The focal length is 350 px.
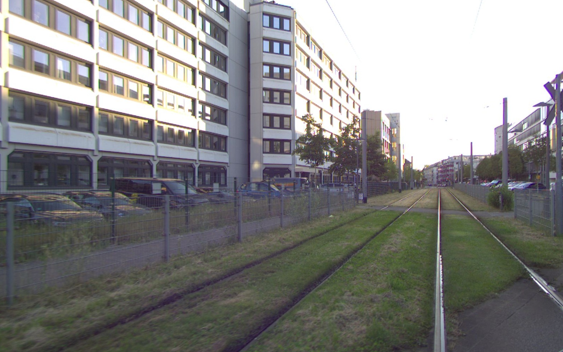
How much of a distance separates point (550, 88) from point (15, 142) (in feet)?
88.3

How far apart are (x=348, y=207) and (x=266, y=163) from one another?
26.6 m

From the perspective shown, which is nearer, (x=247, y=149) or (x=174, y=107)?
(x=174, y=107)

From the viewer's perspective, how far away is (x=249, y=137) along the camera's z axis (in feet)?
156

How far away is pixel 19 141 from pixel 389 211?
22.3 metres

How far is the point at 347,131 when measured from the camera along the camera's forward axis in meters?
35.3

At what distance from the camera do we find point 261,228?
10.2m

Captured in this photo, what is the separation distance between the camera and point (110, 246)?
8.18 metres

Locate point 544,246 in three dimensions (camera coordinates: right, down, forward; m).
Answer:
(5.77, 1.49, 7.47)

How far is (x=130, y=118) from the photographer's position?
1195 inches

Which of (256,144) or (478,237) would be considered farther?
(256,144)

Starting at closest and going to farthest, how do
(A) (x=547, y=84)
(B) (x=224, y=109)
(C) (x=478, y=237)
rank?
1. (C) (x=478, y=237)
2. (A) (x=547, y=84)
3. (B) (x=224, y=109)

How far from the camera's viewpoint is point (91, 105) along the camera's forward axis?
26474 millimetres

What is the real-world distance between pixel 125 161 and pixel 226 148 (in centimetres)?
1501

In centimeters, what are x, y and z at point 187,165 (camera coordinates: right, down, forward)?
(-979, -104, 3640)

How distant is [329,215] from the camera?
14937 millimetres

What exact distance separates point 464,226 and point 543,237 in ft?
7.30

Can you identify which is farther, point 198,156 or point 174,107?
point 198,156

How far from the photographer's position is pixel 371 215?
14.7 meters

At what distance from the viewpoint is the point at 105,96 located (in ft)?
89.9

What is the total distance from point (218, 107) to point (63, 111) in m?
18.7

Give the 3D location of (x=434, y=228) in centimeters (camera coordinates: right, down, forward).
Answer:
(474, 157, 1063)

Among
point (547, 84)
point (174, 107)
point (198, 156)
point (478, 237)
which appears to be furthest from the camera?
point (198, 156)
